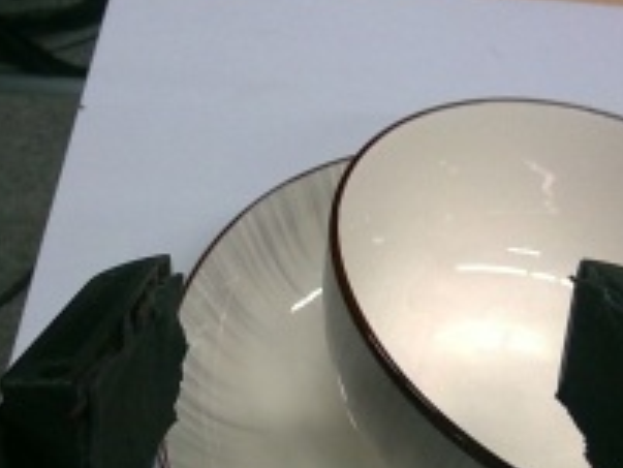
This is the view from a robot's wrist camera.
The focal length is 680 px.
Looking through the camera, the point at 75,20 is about 1392 millimeters away.
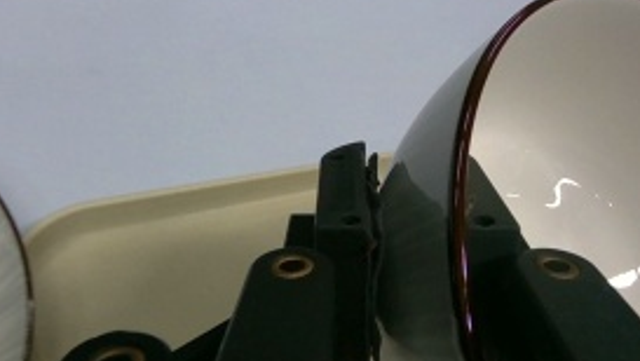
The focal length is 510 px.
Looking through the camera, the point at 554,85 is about 149 millimeters away.
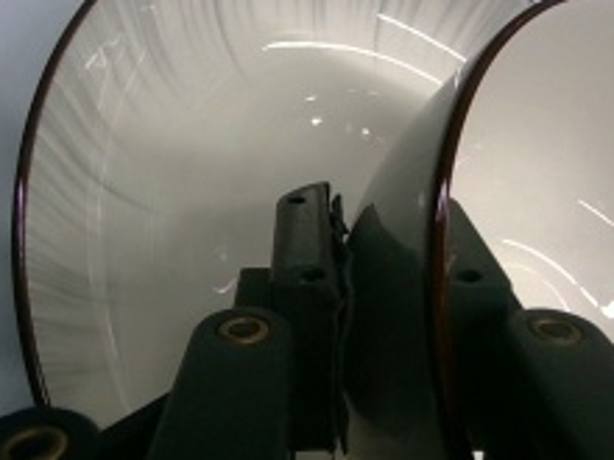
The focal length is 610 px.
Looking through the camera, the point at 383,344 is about 80 millimeters away.
